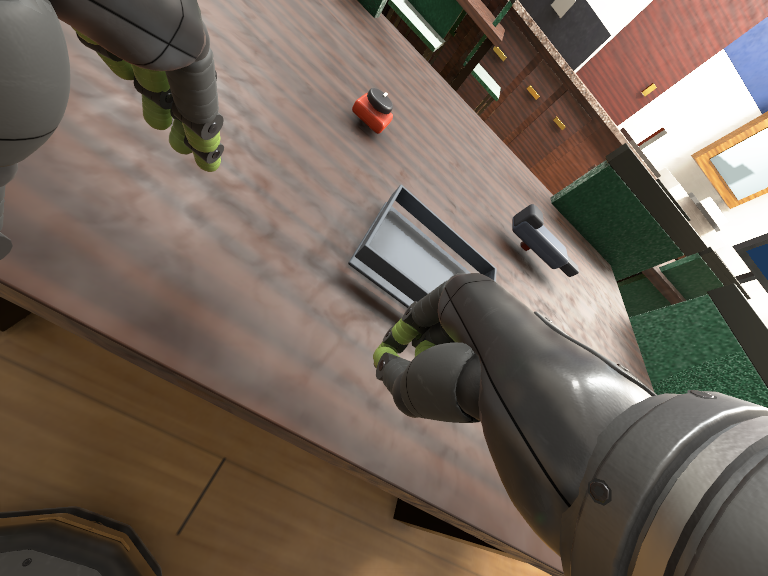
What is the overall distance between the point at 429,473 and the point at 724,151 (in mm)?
5585

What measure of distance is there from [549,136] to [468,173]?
3427mm

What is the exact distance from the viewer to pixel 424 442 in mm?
253

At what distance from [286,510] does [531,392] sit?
96.2 centimetres

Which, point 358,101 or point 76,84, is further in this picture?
point 358,101

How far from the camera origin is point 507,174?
74.0cm

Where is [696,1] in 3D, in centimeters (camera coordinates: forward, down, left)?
(291.5, -301.3, -328.7)

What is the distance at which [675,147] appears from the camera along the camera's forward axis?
12.407ft

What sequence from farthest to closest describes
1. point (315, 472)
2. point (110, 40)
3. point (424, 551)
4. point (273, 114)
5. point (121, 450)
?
point (424, 551) → point (315, 472) → point (121, 450) → point (273, 114) → point (110, 40)

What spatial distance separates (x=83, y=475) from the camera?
1.970ft

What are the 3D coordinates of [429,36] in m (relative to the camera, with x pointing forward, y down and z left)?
(2.108, -1.913, -0.346)

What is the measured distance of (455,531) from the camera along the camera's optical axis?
2.356 ft

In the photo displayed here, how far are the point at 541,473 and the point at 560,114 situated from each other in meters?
3.975

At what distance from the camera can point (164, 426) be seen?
70.4cm

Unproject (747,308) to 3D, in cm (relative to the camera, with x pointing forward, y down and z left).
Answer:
(63.9, 4.7, -83.8)

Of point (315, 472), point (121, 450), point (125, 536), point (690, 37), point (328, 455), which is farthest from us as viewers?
point (690, 37)

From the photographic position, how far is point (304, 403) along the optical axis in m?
0.211

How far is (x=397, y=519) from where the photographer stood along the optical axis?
2.930 feet

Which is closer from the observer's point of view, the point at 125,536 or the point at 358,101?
the point at 358,101

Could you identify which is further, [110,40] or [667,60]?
[667,60]

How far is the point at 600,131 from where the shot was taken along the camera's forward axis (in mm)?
3012

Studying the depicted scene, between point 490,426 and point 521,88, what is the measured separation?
3865 millimetres

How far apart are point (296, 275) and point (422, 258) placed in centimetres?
17.2
